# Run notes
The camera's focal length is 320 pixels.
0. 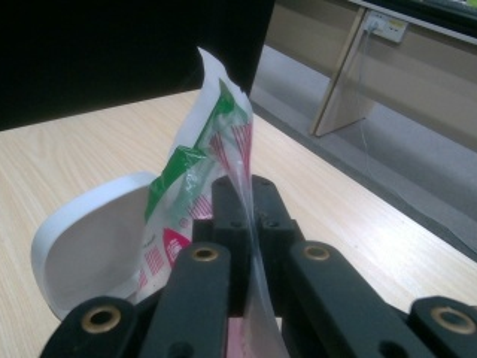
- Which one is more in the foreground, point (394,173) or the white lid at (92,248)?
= white lid at (92,248)
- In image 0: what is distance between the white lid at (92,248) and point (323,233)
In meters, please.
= 0.316
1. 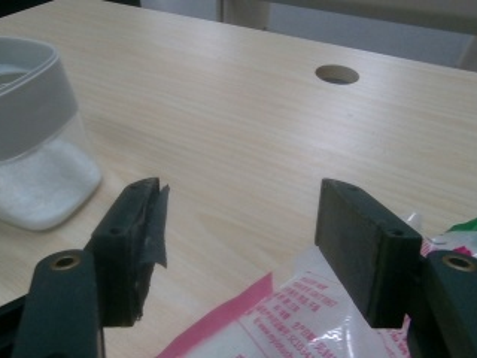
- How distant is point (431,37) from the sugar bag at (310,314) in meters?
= 2.409
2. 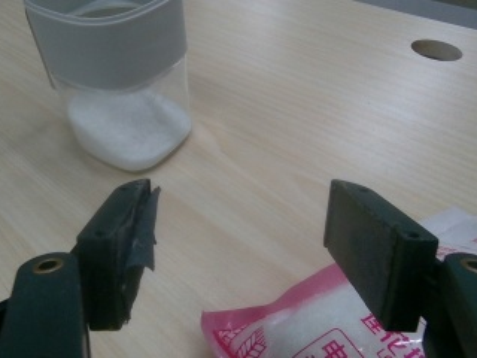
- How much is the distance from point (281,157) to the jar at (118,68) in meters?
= 0.128
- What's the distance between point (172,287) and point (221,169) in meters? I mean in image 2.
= 0.090
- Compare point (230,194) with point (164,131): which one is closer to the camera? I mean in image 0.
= point (230,194)
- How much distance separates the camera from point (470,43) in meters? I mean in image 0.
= 1.308
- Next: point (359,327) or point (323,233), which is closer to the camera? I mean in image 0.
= point (359,327)
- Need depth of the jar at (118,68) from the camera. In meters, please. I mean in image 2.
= 0.158
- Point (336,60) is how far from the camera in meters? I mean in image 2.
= 0.343
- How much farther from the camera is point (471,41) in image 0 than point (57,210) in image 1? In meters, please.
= 0.860
